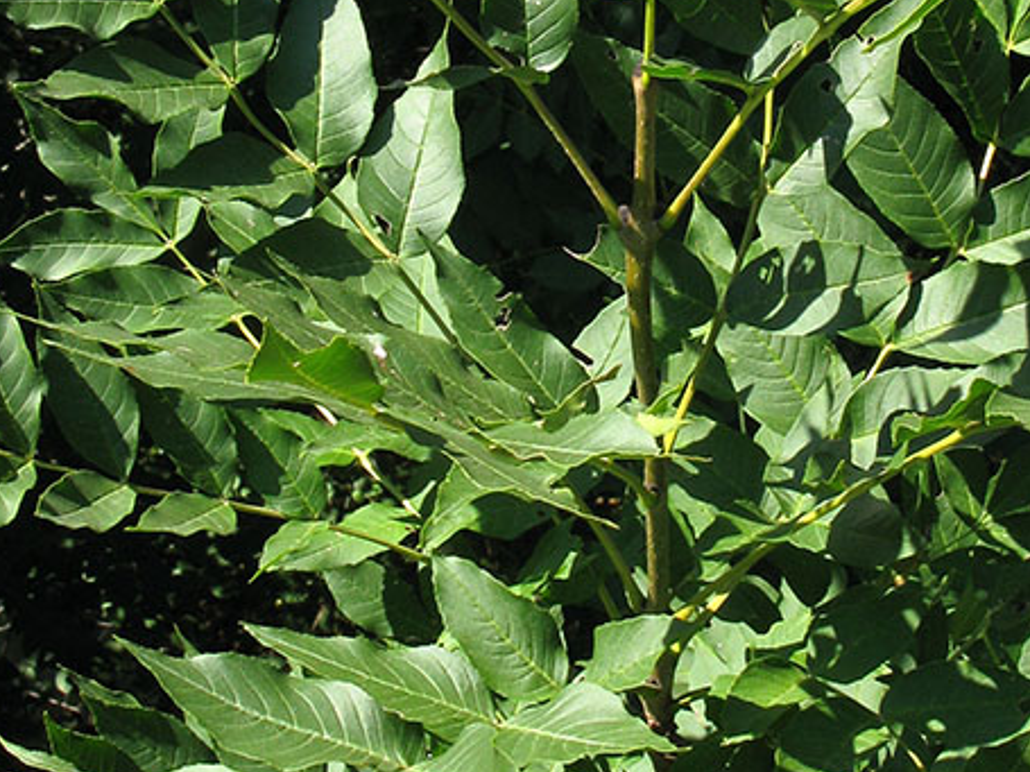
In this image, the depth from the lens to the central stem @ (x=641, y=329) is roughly 95 centimetres.
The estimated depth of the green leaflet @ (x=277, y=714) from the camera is 91 centimetres.
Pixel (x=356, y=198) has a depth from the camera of 102 centimetres.
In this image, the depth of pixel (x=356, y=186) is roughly 103 centimetres.
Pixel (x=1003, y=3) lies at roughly 99 centimetres from the camera.
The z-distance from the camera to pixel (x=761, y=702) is 97 centimetres.
